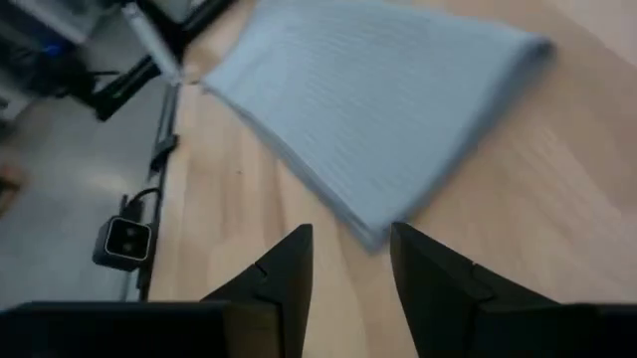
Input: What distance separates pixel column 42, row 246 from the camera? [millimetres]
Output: ~2980 mm
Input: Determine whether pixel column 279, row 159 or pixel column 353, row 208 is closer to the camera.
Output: pixel column 353, row 208
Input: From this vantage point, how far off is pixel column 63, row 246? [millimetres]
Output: ~2682 mm
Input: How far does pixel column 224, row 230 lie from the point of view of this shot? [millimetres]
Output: ~306 mm
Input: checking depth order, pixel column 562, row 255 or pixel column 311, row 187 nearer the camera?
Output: pixel column 562, row 255
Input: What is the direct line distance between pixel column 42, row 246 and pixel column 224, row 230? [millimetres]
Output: ~3704 mm
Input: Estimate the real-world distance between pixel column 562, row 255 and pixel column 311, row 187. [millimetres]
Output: ~170 mm
